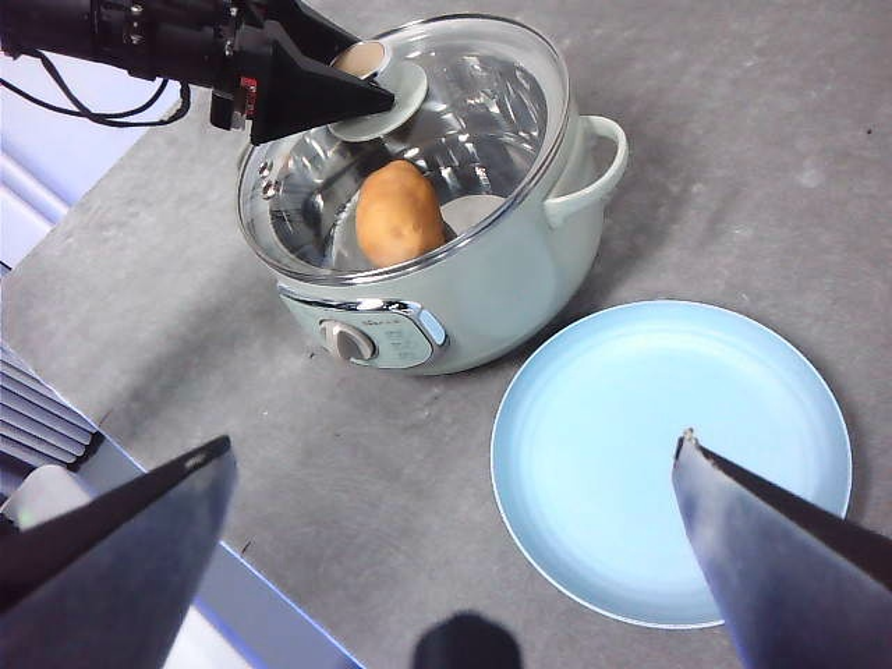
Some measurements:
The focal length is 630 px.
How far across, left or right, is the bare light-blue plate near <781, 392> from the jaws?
It comes to 195 mm right.
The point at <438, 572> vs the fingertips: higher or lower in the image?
In the image, the point at <438, 572> appears lower than the fingertips.
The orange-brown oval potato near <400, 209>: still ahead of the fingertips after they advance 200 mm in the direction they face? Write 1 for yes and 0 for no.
1
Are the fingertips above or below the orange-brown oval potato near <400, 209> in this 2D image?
The fingertips appear below the orange-brown oval potato near <400, 209> in the 2D image.
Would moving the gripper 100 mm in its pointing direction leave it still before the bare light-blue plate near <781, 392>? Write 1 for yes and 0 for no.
1
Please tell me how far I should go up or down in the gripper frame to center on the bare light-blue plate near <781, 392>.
The gripper should go 98 mm down.
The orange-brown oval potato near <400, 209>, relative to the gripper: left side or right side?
It's left for the orange-brown oval potato near <400, 209>.
